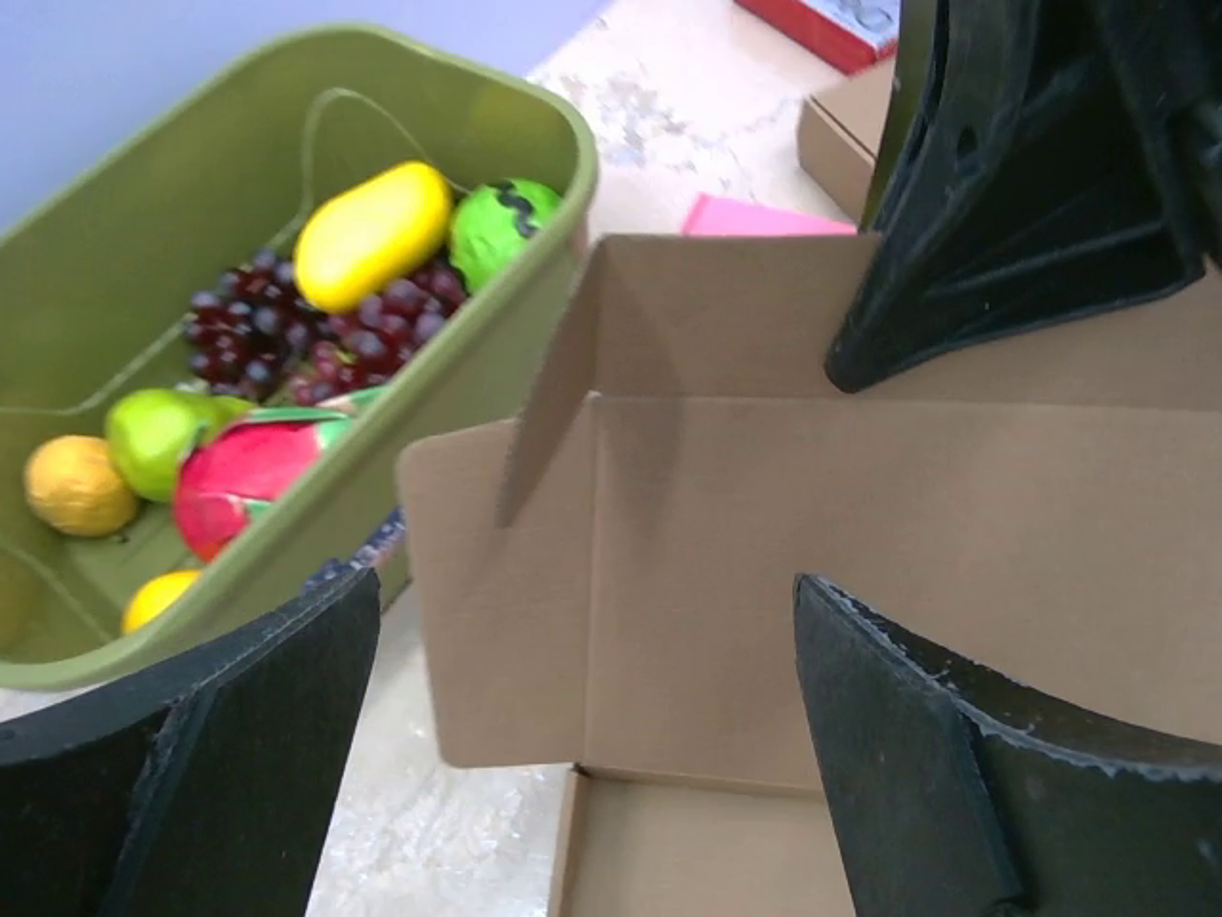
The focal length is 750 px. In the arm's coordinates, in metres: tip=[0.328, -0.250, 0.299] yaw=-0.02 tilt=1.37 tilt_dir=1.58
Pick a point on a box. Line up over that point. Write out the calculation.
Box: at (1016, 497)
Going straight down, the gripper lands at: (661, 733)
Offset right in the image: about 0.116 m
Offset up in the image: about 0.047 m
Image right, in the arm's axes = (cos(yaw), sin(yaw)) = (cos(-0.02), sin(-0.02)) = (1.000, -0.020)
Image up, in the arm's axes = (-sin(yaw), cos(yaw)) = (0.020, 1.000)
Move = offset right * image right + offset up * image up = 0.116 * (1.000, -0.020) + 0.047 * (0.020, 1.000) = (0.117, 0.045) m
New position = tip + move = (0.328, -0.250) + (0.117, 0.045) = (0.445, -0.205) m
Distance to move = sqrt(0.117^2 + 0.045^2) = 0.125 m
Lined up before the move (within 0.02 m)? 0.125 >= 0.02, so no
